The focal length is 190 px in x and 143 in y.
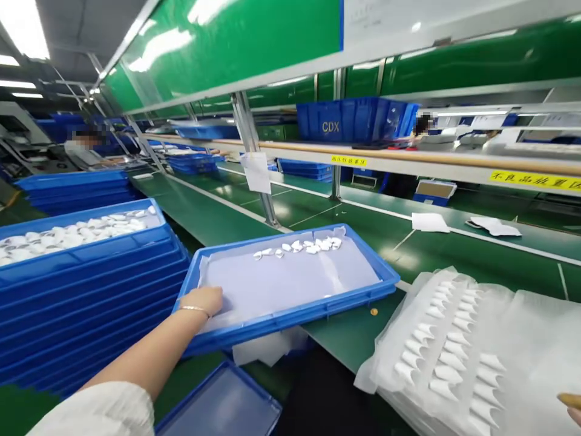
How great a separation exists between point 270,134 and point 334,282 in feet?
2.949

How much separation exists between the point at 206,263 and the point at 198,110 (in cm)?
233.8

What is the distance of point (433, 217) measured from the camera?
0.940 m

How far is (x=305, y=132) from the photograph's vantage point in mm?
791

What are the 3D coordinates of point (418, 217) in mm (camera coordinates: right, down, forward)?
(734, -9, 962)

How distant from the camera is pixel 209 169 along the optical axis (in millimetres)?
2411

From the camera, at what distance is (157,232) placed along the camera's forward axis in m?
0.718

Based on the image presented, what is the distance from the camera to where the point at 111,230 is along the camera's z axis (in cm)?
82.3

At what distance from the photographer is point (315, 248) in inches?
27.69

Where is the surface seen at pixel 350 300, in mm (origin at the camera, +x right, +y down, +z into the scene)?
(158, 280, 467)

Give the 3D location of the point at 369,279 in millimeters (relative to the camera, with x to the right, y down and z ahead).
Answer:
(241, 244, 530)

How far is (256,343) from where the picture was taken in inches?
32.60

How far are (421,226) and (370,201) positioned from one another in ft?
6.454

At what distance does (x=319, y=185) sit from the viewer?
74.05 inches

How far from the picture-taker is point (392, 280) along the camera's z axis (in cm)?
45.7
